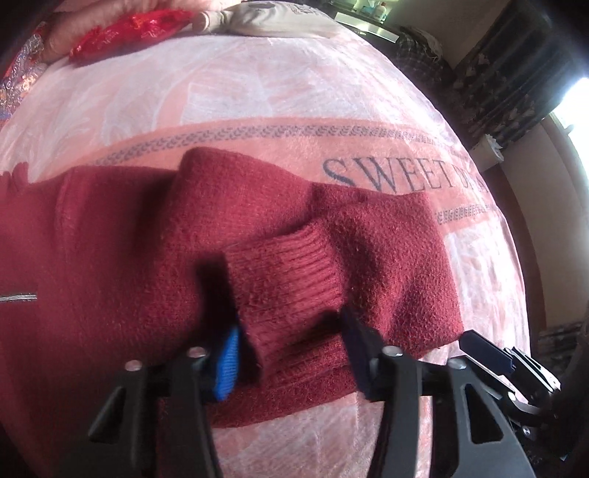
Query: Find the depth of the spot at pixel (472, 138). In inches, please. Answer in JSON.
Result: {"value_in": 48.7}
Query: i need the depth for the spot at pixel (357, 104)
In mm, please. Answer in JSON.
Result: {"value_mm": 223}
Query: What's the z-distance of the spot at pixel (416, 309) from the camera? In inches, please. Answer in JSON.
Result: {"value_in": 5.2}
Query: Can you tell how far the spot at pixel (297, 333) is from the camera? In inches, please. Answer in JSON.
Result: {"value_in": 4.2}
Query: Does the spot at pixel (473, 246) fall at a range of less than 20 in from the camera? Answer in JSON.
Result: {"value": true}
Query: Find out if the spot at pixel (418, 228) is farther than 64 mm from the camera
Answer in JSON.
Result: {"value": true}
